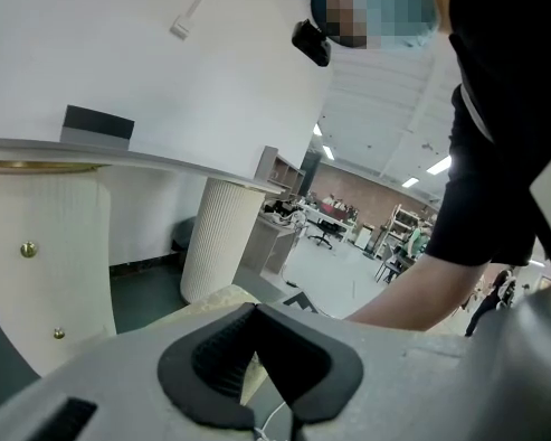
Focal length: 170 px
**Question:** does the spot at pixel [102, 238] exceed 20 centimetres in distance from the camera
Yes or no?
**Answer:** yes

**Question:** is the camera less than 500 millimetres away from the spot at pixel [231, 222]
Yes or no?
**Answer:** no

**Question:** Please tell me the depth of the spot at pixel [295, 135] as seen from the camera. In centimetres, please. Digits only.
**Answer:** 179.2

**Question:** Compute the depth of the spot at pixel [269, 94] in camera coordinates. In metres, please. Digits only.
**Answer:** 1.145

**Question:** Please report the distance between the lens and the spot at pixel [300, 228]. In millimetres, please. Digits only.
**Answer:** 1917

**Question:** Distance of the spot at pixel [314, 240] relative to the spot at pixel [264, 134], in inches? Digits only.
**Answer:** 136.3

